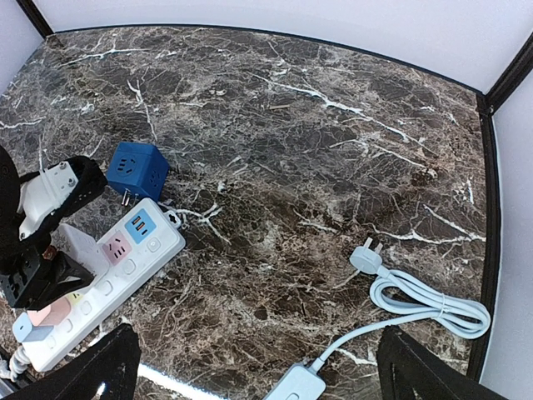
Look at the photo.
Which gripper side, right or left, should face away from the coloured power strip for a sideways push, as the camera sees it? Right.
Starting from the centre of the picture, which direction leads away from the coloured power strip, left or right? Right.
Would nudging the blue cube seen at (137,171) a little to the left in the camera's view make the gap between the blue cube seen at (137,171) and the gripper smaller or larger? Larger.
